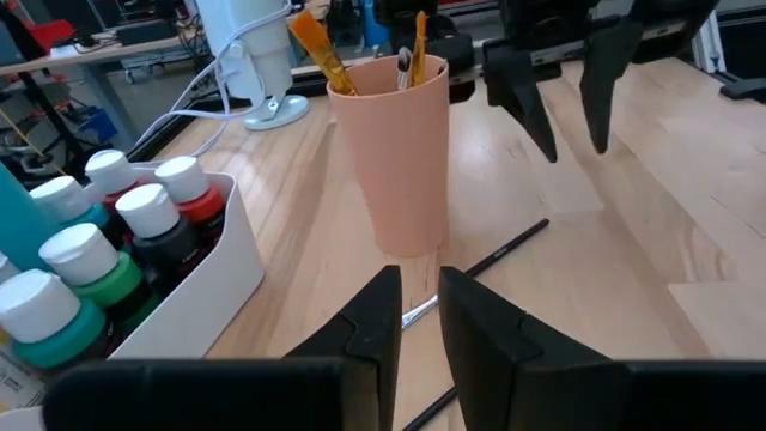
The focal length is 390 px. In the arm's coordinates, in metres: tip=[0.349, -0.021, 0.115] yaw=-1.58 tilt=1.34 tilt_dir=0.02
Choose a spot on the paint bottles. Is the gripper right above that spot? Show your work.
Paint bottles: pixel (114, 228)
Where the gripper would land: below the picture
Gap right in the picture ≈ -0.216 m
Gap up in the picture ≈ 0.147 m
Picture right, in the arm's axes = (cos(yaw), sin(yaw)) = (cos(-1.58), sin(-1.58)) = (-0.009, -1.000)
Picture up, in the arm's axes = (-sin(yaw), cos(yaw)) = (1.000, -0.009)
Move = gap right × picture right + gap up × picture up = -0.216 × (-0.009, -1.000) + 0.147 × (1.000, -0.009) = (0.149, 0.215) m
New position = tip + move = (0.349, -0.021) + (0.149, 0.215) = (0.498, 0.194) m
Distance to move = √(0.149² + 0.215²) = 0.262 m
Lined up (within 0.02 m)? 0.262 ≥ 0.02, so no
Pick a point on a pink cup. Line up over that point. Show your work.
Pink cup: pixel (393, 155)
Where the gripper would land: below the picture
Gap right in the picture ≈ -0.008 m
Gap up in the picture ≈ 0.139 m
Picture right, in the arm's axes = (cos(yaw), sin(yaw)) = (cos(-1.58), sin(-1.58)) = (-0.009, -1.000)
Picture up, in the arm's axes = (-sin(yaw), cos(yaw)) = (1.000, -0.009)
Move = gap right × picture right + gap up × picture up = -0.008 × (-0.009, -1.000) + 0.139 × (1.000, -0.009) = (0.139, 0.007) m
New position = tip + move = (0.349, -0.021) + (0.139, 0.007) = (0.488, -0.014) m
Distance to move = √(0.139² + 0.007²) = 0.139 m
Lined up already (within 0.02 m)? 0.139 ≥ 0.02, so no
